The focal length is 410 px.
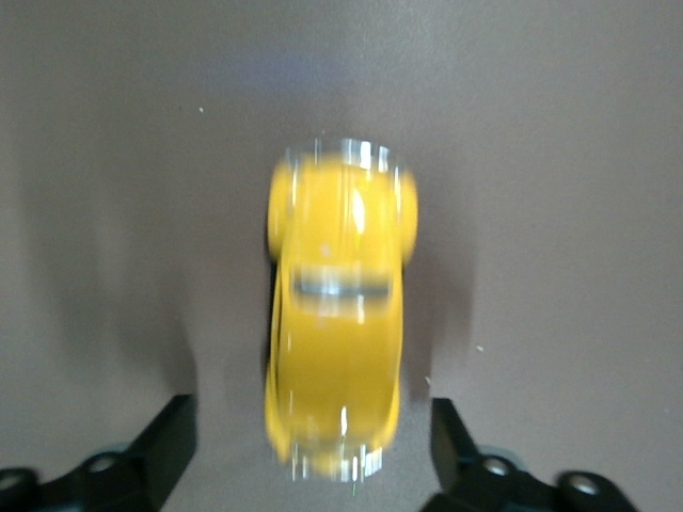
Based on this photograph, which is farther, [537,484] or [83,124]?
[83,124]

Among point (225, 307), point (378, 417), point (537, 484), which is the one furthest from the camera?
point (225, 307)

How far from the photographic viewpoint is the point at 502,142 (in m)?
0.143

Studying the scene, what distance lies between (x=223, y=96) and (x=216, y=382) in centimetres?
10.1

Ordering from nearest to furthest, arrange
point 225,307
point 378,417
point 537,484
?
point 537,484, point 378,417, point 225,307

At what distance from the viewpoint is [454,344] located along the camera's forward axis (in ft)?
0.504

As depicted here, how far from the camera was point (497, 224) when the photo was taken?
0.483 feet

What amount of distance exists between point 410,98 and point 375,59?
0.057 ft

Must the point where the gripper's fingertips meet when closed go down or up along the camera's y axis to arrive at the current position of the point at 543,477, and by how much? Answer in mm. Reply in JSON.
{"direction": "down", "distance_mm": 29}

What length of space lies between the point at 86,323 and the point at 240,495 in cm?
8.7

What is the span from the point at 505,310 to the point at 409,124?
0.250 feet

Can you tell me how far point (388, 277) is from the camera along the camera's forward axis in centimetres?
12.2

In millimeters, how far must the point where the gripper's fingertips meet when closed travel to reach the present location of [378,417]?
45

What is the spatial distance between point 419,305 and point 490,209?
0.042 metres

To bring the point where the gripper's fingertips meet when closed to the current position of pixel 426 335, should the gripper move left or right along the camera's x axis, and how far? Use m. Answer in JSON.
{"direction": "right", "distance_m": 0.041}

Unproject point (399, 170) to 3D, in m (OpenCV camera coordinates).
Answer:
(0.019, -0.030, 0.142)

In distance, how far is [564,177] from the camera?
14.5 cm

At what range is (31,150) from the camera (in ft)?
0.444

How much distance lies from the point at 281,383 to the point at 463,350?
2.78 inches

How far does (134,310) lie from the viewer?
0.146 meters

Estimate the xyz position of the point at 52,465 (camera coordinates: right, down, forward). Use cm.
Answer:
(-10.9, 7.8, 15.4)

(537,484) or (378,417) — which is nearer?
(537,484)

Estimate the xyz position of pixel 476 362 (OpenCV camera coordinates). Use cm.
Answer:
(5.0, 3.9, 15.5)

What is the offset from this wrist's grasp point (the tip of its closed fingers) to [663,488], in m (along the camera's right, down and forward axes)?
(0.141, 0.035, 0.004)

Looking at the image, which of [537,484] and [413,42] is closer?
[537,484]

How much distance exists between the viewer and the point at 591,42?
0.139 metres

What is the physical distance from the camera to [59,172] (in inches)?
5.39
